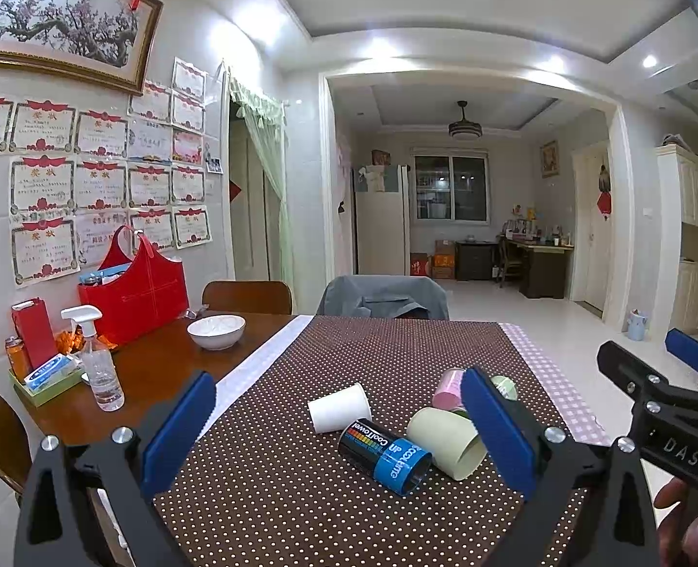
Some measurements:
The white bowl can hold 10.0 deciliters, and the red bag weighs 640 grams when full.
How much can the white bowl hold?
10.0 deciliters
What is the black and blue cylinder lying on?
the brown dotted tablecloth
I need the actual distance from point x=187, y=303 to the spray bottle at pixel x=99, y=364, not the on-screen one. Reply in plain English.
Around 27.0 inches.
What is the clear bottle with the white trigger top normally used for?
spraying liquid
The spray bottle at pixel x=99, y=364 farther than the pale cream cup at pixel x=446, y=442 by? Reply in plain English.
Approximately 3.9 inches.
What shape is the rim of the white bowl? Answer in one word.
round
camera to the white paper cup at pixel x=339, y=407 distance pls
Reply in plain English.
The white paper cup at pixel x=339, y=407 sits about 16.7 inches away.
